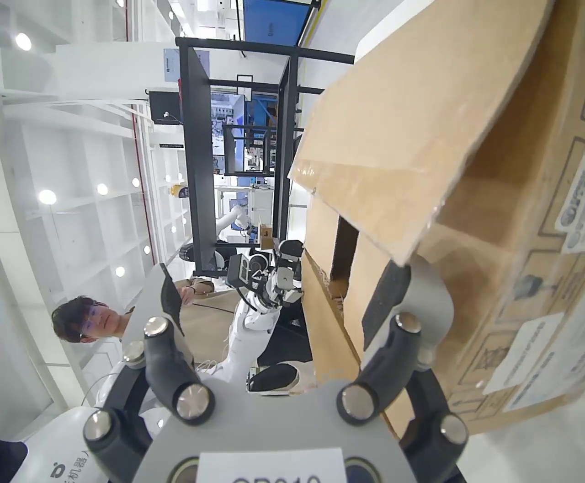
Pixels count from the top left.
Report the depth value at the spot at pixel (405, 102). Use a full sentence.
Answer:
As far as I can tell, the spot at pixel (405, 102) is 4.4 inches from the camera.
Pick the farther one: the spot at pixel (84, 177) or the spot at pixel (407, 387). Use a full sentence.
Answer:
Of the spot at pixel (84, 177) and the spot at pixel (407, 387), the more remote from the camera is the spot at pixel (84, 177).
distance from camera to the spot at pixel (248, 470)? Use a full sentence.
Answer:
Measured from the camera, the spot at pixel (248, 470) is 1.7 inches away.
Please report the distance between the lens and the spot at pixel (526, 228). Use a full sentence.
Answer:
The distance from the camera to the spot at pixel (526, 228) is 3.0 inches.
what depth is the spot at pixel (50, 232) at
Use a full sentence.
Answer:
Relative to the camera, the spot at pixel (50, 232) sits at a depth of 130.6 inches.
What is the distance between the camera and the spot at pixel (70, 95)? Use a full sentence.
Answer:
The z-distance from the camera to the spot at pixel (70, 95) is 116.0 inches.
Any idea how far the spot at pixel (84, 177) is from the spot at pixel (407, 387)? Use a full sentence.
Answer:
The direct distance between the spot at pixel (84, 177) and the spot at pixel (407, 387) works out to 221.2 inches.
